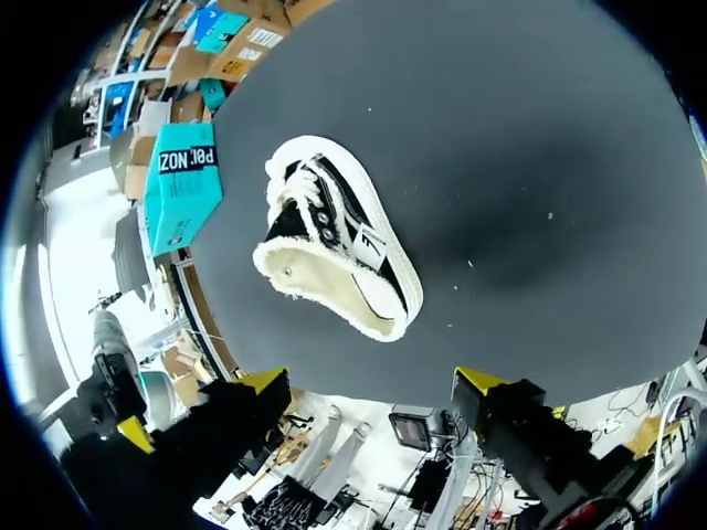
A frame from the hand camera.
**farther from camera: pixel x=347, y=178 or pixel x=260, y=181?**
pixel x=260, y=181

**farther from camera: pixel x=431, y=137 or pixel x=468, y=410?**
pixel x=431, y=137

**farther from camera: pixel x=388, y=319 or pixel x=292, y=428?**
pixel x=292, y=428

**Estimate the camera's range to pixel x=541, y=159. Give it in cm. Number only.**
14.7

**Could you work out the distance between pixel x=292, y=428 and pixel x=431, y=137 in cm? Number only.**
309.1

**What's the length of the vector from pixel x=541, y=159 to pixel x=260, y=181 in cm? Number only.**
39.3

